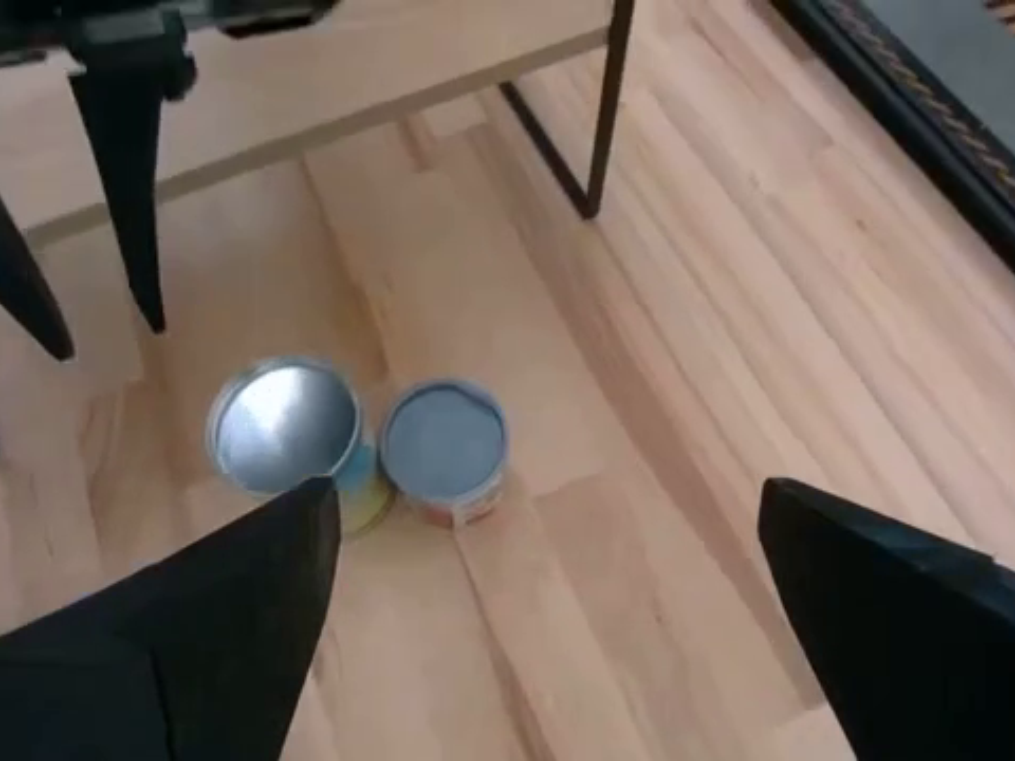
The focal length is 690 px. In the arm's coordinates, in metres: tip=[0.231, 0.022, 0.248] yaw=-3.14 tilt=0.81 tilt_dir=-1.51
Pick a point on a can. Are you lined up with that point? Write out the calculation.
Can: at (286, 434)
Going straight down, the gripper lands at: (545, 648)
Gap right in the image ~ -0.112 m
Gap up in the image ~ 0.080 m
Image right, in the arm's axes = (cos(yaw), sin(yaw)) = (cos(-3.14), sin(-3.14)) = (-1.000, -0.002)
Image up, in the arm's axes = (-sin(yaw), cos(yaw)) = (0.002, -1.000)
Move = gap right * image right + gap up * image up = -0.112 * (-1.000, -0.002) + 0.080 * (0.002, -1.000) = (0.112, -0.080) m
Target = tip + move = (0.231, 0.022) + (0.112, -0.080) = (0.343, -0.058) m
Distance to move = sqrt(0.112**2 + (-0.080)**2) = 0.138 m
Lined up (within 0.02 m)? 0.138 >= 0.02, so no
